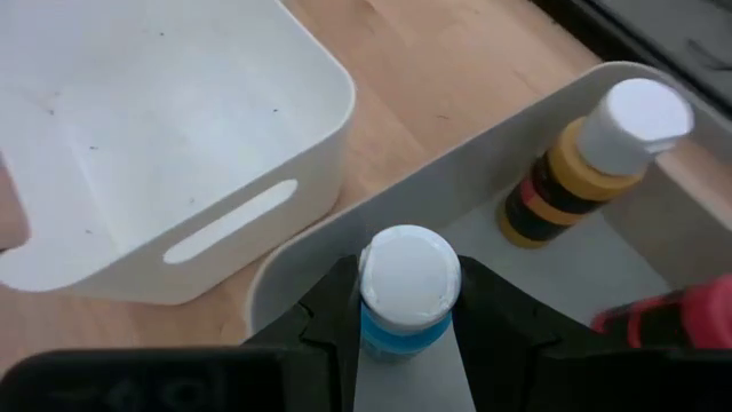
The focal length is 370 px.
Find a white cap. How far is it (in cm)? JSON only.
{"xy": [410, 274], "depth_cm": 8.7}
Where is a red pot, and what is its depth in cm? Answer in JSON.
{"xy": [686, 315], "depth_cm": 12.6}
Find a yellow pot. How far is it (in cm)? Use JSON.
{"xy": [594, 160], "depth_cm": 13.2}
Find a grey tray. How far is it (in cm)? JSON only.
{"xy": [589, 269], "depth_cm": 19.9}
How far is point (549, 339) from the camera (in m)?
0.060
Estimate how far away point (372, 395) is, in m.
0.171
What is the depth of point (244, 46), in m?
0.240
